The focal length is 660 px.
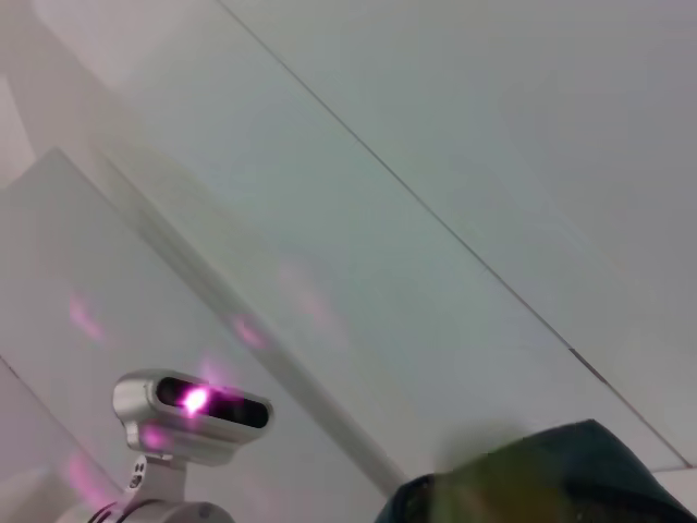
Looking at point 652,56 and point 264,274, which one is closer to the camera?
point 652,56

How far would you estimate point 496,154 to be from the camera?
0.472 m

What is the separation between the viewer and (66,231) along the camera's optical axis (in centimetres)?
131.0

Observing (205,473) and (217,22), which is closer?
(217,22)

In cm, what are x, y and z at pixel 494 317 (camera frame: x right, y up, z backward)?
(12.8, -5.0, -60.8)

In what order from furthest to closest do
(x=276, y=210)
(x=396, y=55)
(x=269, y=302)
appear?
(x=269, y=302), (x=276, y=210), (x=396, y=55)

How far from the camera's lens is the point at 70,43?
0.894 m

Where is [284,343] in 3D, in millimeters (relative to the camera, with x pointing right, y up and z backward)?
(-119, -135, -1104)

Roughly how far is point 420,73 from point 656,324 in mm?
248

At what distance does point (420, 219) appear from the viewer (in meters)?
0.587

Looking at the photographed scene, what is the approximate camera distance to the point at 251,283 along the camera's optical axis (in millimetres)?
1024

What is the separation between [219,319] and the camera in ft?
4.258

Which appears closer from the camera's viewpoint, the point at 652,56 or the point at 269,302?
the point at 652,56

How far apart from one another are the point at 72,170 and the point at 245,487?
71.1 centimetres

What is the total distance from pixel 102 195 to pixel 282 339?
501mm

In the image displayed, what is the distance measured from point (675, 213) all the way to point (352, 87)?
0.850ft

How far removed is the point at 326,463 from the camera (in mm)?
1273

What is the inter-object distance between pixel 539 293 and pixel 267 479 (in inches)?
34.87

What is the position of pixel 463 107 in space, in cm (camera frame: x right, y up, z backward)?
(7.5, 11.0, -46.4)

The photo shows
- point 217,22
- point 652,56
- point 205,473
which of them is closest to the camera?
point 652,56

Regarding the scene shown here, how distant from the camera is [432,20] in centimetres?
43.2

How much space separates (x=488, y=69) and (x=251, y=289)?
681mm

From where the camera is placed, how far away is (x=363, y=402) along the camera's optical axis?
1019 mm
